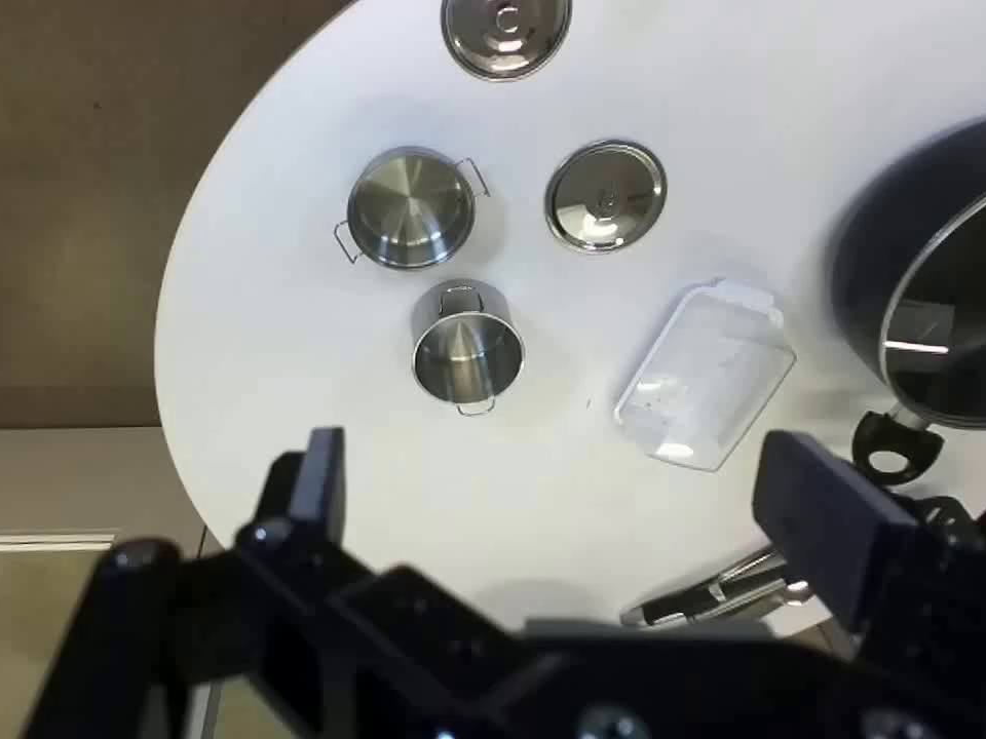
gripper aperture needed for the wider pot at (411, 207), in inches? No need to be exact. 4 in.
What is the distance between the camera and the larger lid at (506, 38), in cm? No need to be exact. 55 cm.
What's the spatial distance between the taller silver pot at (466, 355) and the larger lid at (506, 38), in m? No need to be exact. 0.26 m.
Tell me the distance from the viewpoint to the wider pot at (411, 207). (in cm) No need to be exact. 62 cm.
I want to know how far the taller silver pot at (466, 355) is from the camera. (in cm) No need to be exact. 67 cm.
